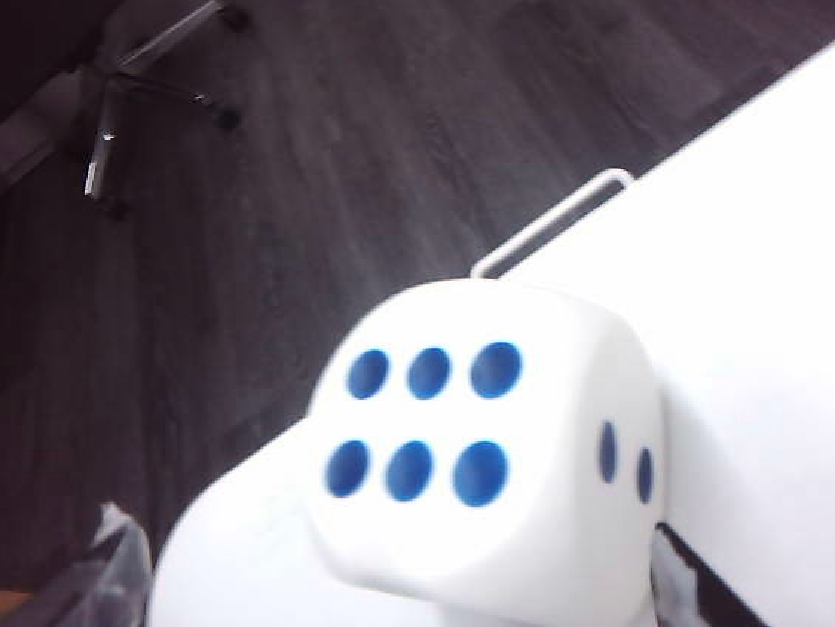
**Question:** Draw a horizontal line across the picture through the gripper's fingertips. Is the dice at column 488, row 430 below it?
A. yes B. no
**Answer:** B

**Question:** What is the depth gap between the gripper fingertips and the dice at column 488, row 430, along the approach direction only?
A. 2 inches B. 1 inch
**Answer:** A

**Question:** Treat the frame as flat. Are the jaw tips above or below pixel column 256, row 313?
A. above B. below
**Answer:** B

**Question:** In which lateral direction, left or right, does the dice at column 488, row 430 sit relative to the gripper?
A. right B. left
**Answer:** A

